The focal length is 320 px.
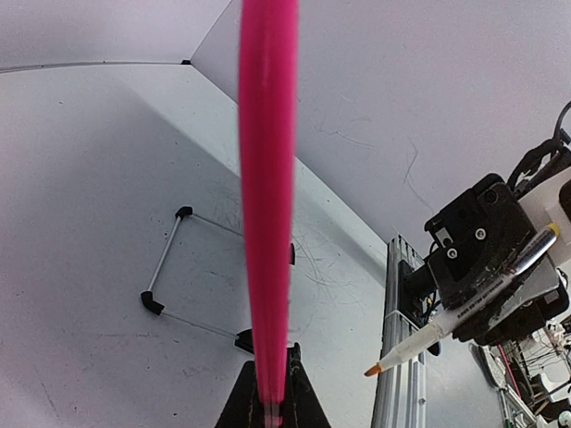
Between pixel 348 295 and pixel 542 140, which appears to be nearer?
pixel 348 295

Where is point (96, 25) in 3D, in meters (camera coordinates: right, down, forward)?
(-0.337, -0.339, 0.424)

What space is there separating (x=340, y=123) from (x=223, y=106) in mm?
284

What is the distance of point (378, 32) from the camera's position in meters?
0.627

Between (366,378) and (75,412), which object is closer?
(75,412)

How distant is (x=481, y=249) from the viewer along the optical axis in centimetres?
15.5

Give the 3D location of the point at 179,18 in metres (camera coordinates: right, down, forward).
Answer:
(-0.242, -0.449, 0.601)

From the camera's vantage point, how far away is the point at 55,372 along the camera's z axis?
0.557ft

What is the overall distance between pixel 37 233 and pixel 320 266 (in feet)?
1.335

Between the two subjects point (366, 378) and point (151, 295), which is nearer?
point (151, 295)

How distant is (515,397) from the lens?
0.635 m

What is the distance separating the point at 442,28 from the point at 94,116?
725mm

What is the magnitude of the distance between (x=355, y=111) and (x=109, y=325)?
0.678 m

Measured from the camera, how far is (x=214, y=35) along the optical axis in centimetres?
74.9

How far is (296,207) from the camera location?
1.946ft

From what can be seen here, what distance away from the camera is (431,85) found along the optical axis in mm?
638

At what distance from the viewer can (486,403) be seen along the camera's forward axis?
0.552 meters
